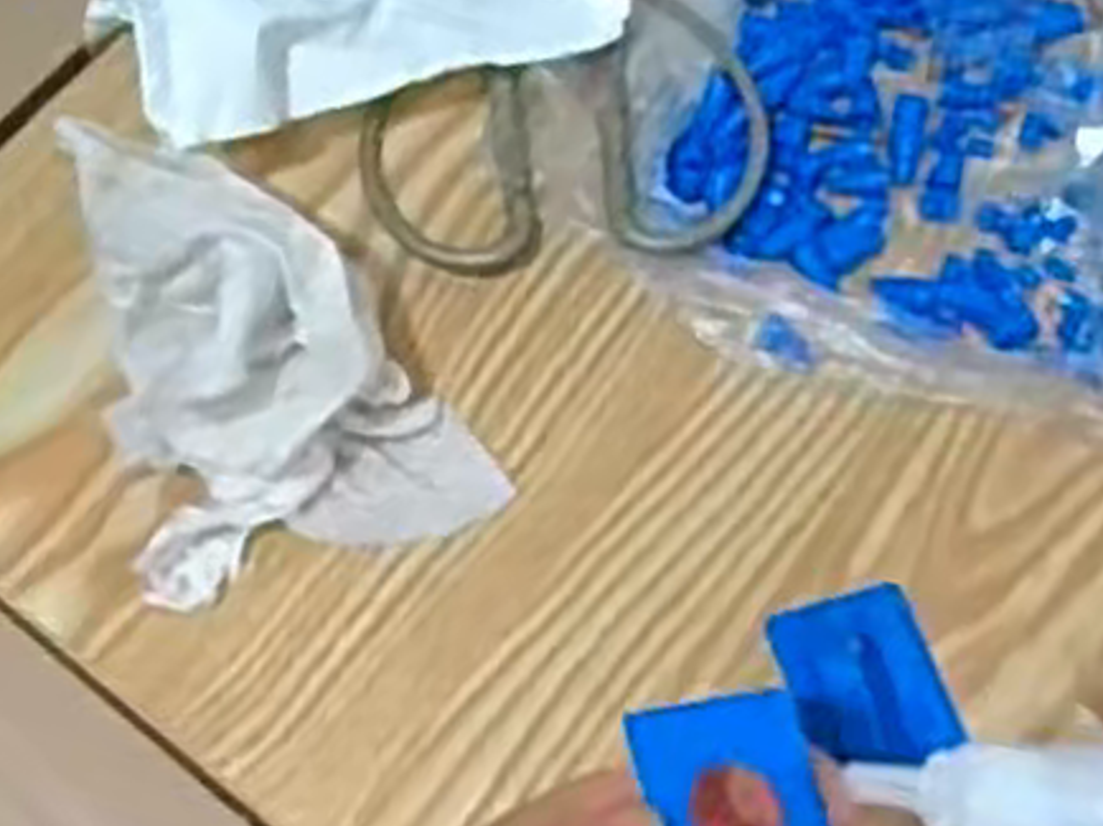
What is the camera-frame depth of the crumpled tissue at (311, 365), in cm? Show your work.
Edges: (75, 119), (176, 611)
True size across the line of sight: about 12.5 cm
Apparent size = sqrt((176 - 75)^2 + (611 - 119)^2) = 502 px
Focal length: about 1960 px
Depth = focal length * true size / apparent size = 1960 * 12.5 / 502 = 48.8 cm
